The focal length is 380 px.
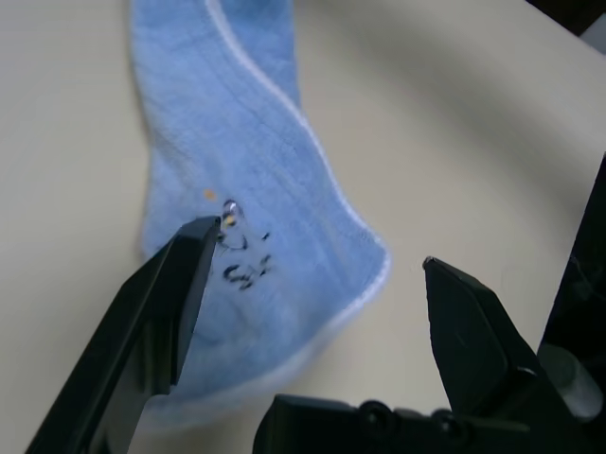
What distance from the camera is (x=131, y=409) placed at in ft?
0.237

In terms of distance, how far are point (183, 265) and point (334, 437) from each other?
5.4 centimetres

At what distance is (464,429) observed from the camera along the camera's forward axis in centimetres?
6.0

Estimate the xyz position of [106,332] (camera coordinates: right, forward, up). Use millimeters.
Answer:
(-38, 71, -20)

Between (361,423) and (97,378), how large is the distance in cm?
4.4

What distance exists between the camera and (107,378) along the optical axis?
2.48 inches

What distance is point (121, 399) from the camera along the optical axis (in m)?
0.067

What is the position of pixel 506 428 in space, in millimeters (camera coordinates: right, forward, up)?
(34, 62, -33)

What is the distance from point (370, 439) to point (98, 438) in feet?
0.140

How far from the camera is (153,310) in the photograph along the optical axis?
0.256 feet

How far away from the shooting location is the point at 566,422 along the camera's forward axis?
73 mm

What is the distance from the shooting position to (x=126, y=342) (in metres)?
0.069

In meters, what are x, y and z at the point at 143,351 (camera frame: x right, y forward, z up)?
(-0.033, 0.077, -0.025)

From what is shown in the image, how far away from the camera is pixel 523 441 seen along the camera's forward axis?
6.1cm

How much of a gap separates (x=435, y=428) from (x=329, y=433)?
17 millimetres

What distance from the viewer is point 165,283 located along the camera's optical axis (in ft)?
0.280
